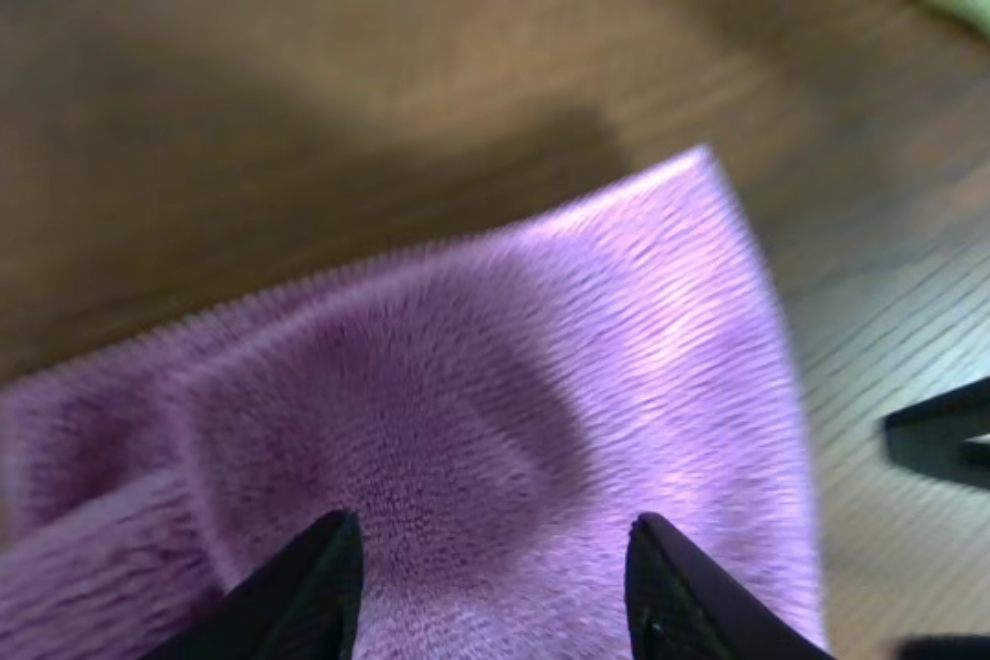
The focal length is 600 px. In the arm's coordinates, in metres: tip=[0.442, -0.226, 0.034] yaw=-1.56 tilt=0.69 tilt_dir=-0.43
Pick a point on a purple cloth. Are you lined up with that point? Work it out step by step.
Purple cloth: at (514, 385)
Going straight down, the gripper lands at: (438, 515)
Offset right in the image ≈ 0.016 m
Offset up in the image ≈ 0.027 m
Image right, in the arm's axes = (cos(yaw), sin(yaw)) = (cos(-1.56), sin(-1.56)) = (0.011, -1.000)
Image up, in the arm's axes = (-sin(yaw), cos(yaw)) = (1.000, 0.011)
Move = offset right × image right + offset up × image up = 0.016 × (0.011, -1.000) + 0.027 × (1.000, 0.011) = (0.027, -0.016) m
Target = tip + move = (0.442, -0.226) + (0.027, -0.016) = (0.469, -0.242) m
Length of the move = √(0.027² + (-0.016)²) = 0.031 m
Lined up (within 0.02 m)? 0.031 ≥ 0.02, so no
